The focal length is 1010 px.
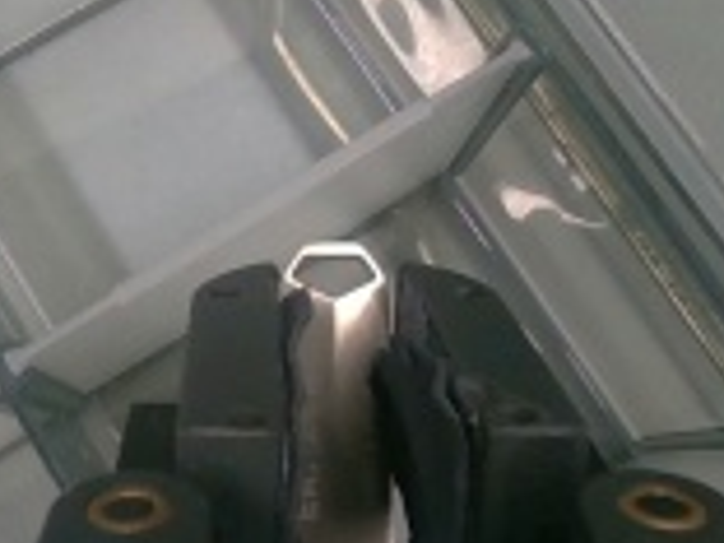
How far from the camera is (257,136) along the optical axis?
0.474 ft

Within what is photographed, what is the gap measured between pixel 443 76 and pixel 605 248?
1.33 inches

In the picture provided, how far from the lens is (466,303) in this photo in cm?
9.3

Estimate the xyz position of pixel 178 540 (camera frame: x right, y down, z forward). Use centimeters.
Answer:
(-1.2, 1.7, 6.4)

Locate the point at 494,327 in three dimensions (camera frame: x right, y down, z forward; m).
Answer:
(0.011, 0.005, 0.089)

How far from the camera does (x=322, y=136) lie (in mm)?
146

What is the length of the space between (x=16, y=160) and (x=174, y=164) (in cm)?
2.2

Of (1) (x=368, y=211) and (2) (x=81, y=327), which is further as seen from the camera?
(1) (x=368, y=211)

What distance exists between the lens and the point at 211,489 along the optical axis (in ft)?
0.235

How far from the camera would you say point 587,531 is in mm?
67

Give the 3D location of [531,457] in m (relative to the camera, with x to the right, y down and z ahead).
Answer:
(0.012, 0.013, 0.074)

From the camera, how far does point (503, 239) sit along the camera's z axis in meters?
0.145

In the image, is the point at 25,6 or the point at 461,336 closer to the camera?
the point at 461,336

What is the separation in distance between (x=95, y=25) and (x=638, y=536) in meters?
0.110

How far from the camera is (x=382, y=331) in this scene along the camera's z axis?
95 millimetres

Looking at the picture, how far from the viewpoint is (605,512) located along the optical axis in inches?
2.68

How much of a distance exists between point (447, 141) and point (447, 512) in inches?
2.37

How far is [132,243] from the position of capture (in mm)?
139

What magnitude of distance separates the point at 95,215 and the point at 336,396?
6.2 cm

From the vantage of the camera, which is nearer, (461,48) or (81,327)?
(81,327)

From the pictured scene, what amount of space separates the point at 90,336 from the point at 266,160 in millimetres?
59
